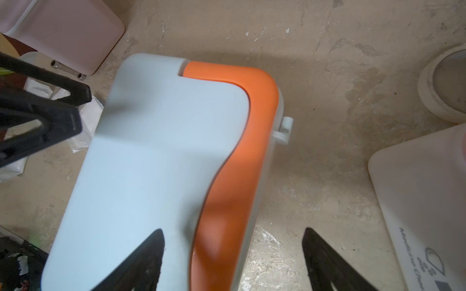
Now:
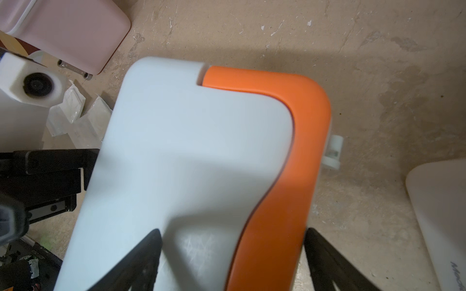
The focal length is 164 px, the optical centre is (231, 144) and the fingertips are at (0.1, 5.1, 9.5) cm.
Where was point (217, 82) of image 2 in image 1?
[194, 73]
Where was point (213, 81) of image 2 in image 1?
[191, 72]
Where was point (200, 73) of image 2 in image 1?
[181, 66]
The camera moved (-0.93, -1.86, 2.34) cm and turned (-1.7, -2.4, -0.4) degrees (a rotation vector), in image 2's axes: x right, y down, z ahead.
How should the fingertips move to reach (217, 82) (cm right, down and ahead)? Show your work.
Match in image 1: (194, 73)
Lens distortion: small, but non-square pixels can throw off triangulation
Depth by eye: about 10.2 cm
Right of the camera: about -0.9 cm
Down from the camera: about -3.6 cm
From the fingertips = (right, down, depth) - fingertips = (-0.9, -3.6, 10.2) - (0.1, 5.1, 9.5) = (-1.0, -8.7, 0.7) cm
Is that point where the fingertips would close? no
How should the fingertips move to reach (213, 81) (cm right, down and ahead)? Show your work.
Match in image 1: (191, 72)
Lens distortion: small, but non-square pixels can throw off triangulation
Depth by eye: about 10.3 cm
Right of the camera: about -1.1 cm
Down from the camera: about -3.7 cm
From the fingertips = (right, down, depth) - fingertips = (-1.1, -3.7, 10.3) - (0.1, 5.1, 9.5) = (-1.2, -8.8, 0.8) cm
Is that point where the fingertips would close? no
